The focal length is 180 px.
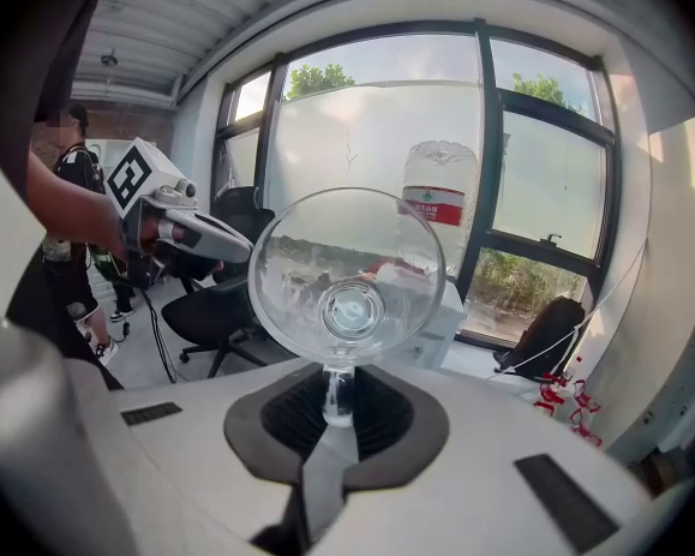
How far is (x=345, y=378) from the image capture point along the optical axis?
92 millimetres

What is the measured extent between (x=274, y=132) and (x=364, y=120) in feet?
2.933

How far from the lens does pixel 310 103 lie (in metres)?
1.106

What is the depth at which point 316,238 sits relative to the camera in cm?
9.6

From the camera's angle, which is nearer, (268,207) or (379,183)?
(379,183)

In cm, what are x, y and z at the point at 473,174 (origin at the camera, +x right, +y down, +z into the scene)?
(39.4, -31.5, 44.4)

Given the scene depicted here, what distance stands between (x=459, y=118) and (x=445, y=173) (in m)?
0.807

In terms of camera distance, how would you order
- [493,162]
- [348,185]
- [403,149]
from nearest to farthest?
[493,162] < [403,149] < [348,185]

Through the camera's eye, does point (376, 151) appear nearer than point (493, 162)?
No

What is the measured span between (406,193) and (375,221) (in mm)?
542

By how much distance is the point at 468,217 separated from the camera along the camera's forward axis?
0.503 m

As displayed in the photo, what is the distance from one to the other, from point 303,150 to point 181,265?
1.493 m

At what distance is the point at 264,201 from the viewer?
5.027 feet

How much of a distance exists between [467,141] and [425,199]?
79.4 cm

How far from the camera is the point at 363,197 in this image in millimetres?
96

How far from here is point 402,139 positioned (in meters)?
0.944

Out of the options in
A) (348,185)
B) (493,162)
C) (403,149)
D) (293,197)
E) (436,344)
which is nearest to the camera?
(436,344)

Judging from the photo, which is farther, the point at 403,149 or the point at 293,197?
the point at 293,197

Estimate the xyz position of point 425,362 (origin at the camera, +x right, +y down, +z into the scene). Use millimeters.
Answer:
(282, 309, 606)

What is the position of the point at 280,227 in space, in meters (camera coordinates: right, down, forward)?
(-0.036, -0.027, 0.092)

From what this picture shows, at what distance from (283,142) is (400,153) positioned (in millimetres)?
1046

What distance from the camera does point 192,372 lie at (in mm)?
946

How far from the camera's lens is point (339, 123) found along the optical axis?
1.072 metres
